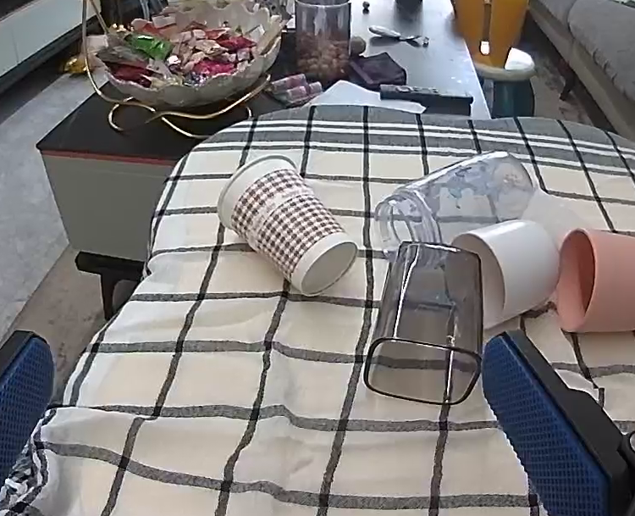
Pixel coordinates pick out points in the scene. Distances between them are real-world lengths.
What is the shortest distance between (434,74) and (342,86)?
7.89 inches

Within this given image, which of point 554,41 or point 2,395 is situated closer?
point 2,395

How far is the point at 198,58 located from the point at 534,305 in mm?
600

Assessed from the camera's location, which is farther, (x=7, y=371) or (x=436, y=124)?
(x=436, y=124)

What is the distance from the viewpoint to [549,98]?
178.6 centimetres

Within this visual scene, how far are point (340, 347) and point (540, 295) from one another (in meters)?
0.145

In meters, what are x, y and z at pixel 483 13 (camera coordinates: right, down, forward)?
(0.484, -0.668, 1.295)

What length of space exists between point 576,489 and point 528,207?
35.0 cm

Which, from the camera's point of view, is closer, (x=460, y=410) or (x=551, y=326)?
(x=460, y=410)

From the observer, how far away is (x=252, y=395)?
31.8 centimetres

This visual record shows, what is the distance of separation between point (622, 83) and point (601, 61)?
0.175m

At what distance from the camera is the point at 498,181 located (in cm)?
38.5

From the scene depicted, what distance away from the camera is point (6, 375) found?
0.272 ft

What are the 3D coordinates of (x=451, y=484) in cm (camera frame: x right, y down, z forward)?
(7.9, 13.1, 27.4)

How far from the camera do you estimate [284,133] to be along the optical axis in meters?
0.558

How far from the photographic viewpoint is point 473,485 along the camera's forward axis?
0.273 m

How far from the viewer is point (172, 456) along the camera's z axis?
283 millimetres

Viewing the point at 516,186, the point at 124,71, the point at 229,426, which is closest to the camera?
the point at 229,426

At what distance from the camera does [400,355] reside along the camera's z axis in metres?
0.346

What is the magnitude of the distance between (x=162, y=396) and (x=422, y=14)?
1.249 meters

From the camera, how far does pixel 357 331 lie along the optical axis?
1.184 ft

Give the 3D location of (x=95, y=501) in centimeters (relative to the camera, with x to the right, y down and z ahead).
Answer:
(-12.1, 14.3, 25.4)

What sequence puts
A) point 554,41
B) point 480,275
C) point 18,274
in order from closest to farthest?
point 480,275
point 18,274
point 554,41
